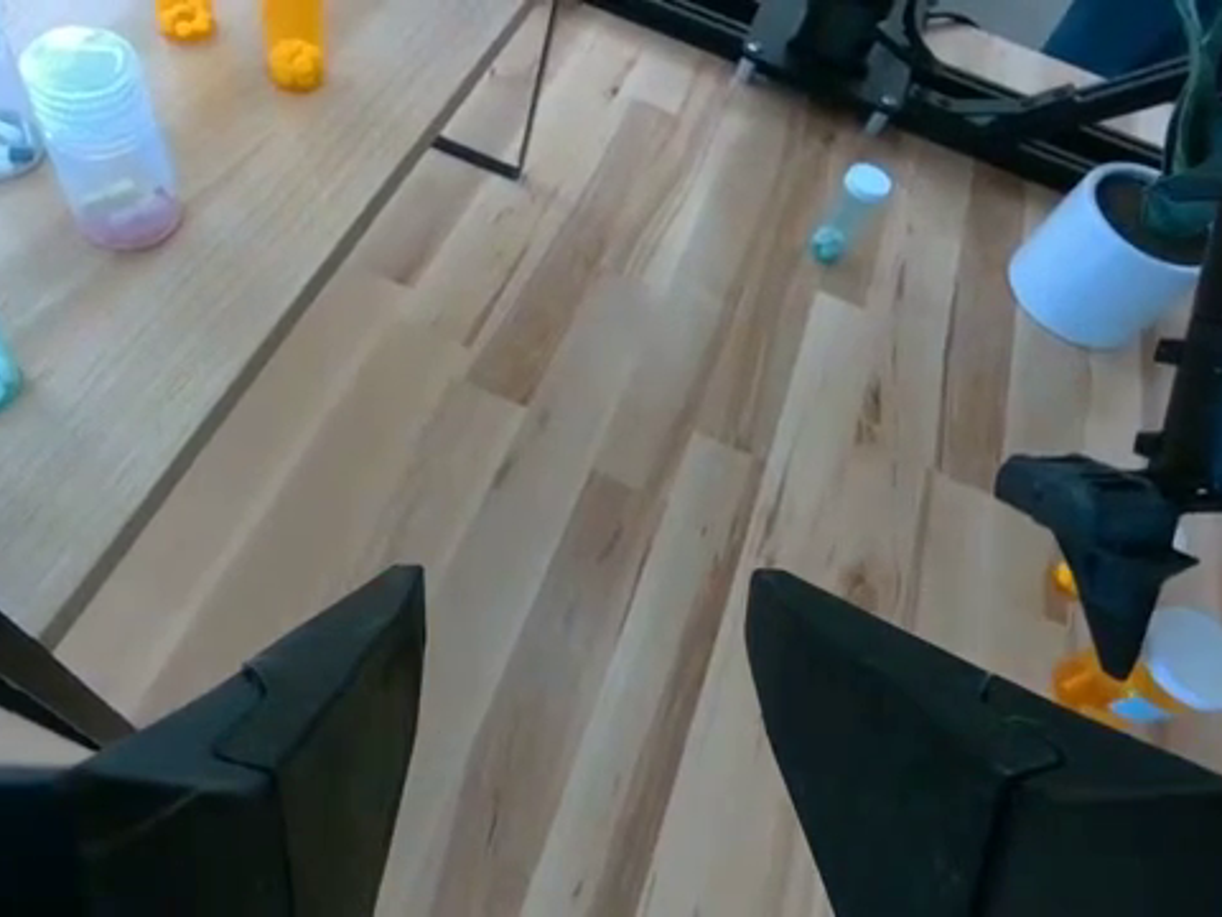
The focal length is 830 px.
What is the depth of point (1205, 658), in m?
0.358
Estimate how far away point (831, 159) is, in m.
0.599
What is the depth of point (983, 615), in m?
0.430
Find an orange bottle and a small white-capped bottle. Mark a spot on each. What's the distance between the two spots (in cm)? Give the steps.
Orange bottle: pixel (1192, 676), depth ≈ 35.4 cm
Small white-capped bottle: pixel (77, 62), depth ≈ 23.3 cm
Gap in the image plane ≈ 46.5 cm
Depth gap = 35.4 - 23.3 = 12.1 cm
Total distance = √(gap in the image plane² + depth gap²) = √(46.5² + 12.1²) = 48.0 cm
